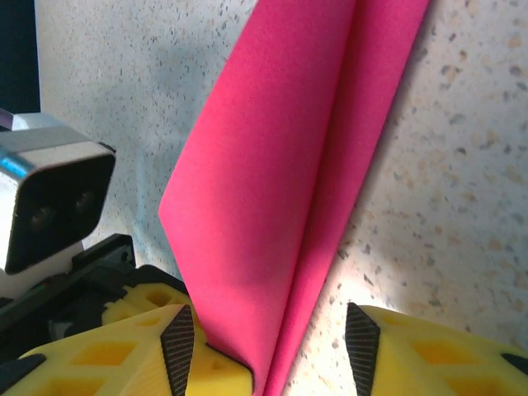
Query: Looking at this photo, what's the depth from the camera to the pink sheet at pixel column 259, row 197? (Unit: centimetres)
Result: roughly 9.5 cm
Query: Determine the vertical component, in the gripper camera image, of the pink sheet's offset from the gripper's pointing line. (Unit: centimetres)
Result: up 3.1 cm
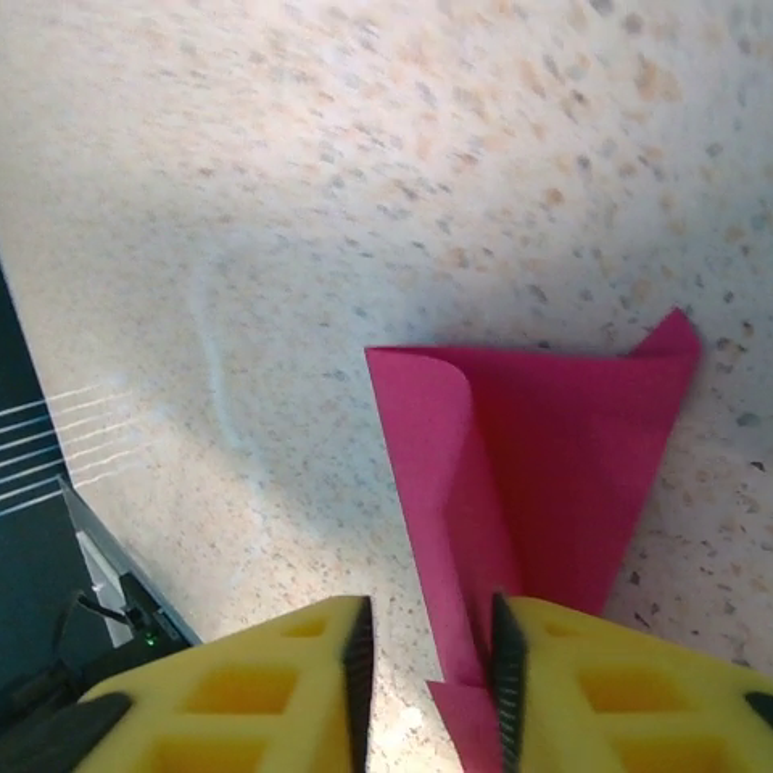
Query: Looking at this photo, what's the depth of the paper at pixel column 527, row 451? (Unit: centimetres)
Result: roughly 13.7 cm
